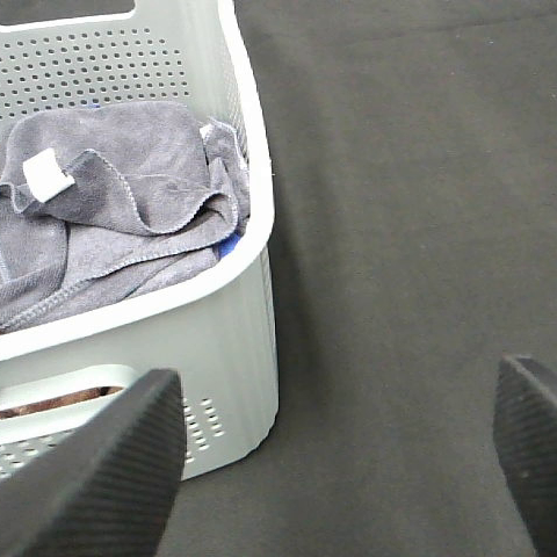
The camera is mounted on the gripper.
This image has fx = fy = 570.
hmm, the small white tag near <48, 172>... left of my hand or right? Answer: left
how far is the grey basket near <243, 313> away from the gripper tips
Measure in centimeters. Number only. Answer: 13.8
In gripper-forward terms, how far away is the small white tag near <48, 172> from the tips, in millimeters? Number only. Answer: 265
